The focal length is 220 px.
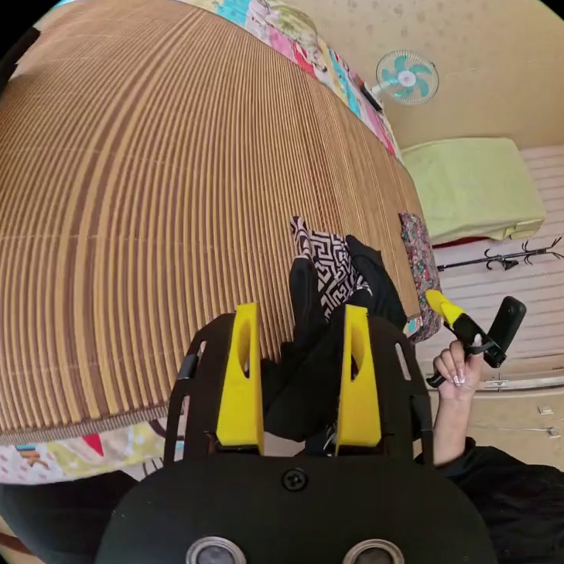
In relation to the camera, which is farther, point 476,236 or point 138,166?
point 476,236

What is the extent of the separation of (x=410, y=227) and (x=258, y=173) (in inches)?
30.86

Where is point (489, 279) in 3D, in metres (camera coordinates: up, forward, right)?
(0.097, 1.545, 2.042)

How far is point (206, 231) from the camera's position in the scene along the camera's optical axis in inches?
10.24

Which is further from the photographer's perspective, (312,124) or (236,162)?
(312,124)

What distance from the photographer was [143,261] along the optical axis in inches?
7.96

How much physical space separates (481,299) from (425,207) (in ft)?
3.607

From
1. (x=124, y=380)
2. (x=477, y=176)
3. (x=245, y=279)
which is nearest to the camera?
(x=124, y=380)

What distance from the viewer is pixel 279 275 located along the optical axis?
0.325 meters

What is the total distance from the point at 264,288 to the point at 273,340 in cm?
7.2

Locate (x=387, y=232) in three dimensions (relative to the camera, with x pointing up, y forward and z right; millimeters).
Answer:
(182, 702, 367)

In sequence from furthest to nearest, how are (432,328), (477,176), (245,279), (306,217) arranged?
(477,176) → (432,328) → (306,217) → (245,279)

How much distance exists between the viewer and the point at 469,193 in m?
1.496

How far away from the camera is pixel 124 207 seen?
19.5 centimetres

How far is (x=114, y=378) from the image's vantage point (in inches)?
6.06

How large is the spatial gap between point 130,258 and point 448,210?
7.679ft

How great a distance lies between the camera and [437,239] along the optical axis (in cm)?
179.7

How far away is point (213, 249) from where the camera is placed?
262 millimetres

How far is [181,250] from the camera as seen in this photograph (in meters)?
0.234

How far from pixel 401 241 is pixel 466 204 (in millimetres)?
1547

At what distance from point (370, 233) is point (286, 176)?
328 mm

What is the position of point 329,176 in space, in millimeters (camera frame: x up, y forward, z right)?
(263, 503, 111)

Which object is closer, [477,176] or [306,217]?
[306,217]
